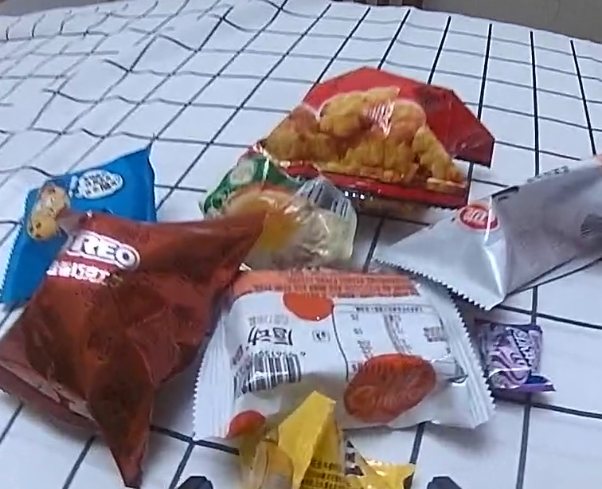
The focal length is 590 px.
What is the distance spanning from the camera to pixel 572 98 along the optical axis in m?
0.400

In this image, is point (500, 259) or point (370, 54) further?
point (370, 54)

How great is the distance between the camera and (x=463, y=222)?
229mm

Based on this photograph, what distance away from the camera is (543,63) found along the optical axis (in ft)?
1.471

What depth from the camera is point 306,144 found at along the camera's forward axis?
264 millimetres

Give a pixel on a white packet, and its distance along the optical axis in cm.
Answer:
(344, 358), 18.4 cm

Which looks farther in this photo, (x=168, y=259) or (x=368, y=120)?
(x=368, y=120)

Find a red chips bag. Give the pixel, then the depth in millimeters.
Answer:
(376, 135), 251 millimeters

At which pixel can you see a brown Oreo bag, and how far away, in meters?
(121, 311), 0.184 meters

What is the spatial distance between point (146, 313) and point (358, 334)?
0.232 ft

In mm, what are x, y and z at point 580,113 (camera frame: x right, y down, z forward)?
(195, -100, 383)

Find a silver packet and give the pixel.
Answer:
(535, 235)

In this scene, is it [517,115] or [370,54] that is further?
[370,54]

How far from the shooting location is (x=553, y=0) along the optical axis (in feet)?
3.464

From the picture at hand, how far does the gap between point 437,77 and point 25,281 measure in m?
0.311

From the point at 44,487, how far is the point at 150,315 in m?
0.075

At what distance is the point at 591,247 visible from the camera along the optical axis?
259mm

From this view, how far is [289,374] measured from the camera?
0.177 meters

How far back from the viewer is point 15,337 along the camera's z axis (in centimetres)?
19.3

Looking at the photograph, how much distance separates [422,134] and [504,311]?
0.083m

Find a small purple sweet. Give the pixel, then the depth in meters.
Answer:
(511, 354), 0.211 meters

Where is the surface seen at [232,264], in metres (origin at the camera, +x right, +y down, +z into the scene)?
(-0.024, 0.007, 0.213)

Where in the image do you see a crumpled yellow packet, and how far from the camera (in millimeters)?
[316, 486], 153 millimeters
